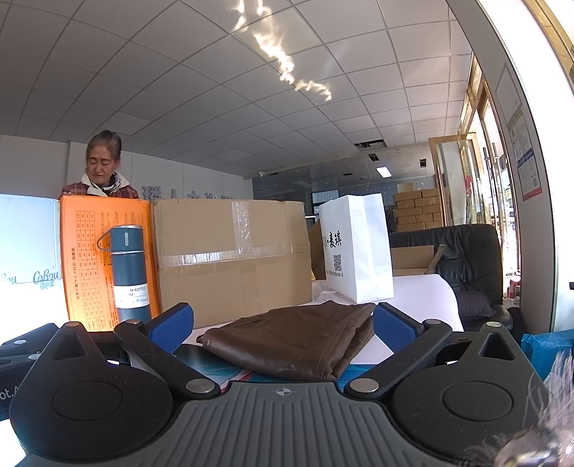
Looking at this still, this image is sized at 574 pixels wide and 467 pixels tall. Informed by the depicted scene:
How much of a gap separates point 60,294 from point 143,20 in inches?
84.01

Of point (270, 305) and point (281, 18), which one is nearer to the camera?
point (270, 305)

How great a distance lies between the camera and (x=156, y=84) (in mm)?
2359

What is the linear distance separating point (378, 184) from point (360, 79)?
3495 mm

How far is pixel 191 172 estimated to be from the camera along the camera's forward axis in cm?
499.0

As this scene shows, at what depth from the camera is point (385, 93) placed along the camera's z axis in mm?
3010

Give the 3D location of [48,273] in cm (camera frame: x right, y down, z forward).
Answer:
(-39.1, 6.5, 33.0)

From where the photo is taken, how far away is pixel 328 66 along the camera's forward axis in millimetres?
2452

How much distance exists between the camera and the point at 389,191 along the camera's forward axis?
5892mm

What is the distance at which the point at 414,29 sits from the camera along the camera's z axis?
178.0 cm

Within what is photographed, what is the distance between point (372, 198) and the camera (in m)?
0.667

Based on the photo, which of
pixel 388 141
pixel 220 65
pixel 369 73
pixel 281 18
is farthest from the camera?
pixel 388 141

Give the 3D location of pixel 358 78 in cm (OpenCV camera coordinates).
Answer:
(79.9, -171.9, 268.0)

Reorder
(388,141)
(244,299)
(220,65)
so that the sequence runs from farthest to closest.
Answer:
(388,141) > (220,65) > (244,299)

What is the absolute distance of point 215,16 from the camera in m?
1.597

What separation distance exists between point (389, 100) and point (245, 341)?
12.037 feet

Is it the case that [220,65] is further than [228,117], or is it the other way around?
[228,117]

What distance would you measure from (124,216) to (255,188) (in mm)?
5883

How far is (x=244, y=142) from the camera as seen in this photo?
14.227 feet

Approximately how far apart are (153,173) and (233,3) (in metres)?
3.430

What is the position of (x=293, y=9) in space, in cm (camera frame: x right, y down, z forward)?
(6.2, -170.7, 161.9)

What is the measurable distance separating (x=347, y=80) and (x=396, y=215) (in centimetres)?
241.2

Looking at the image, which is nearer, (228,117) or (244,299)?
(244,299)
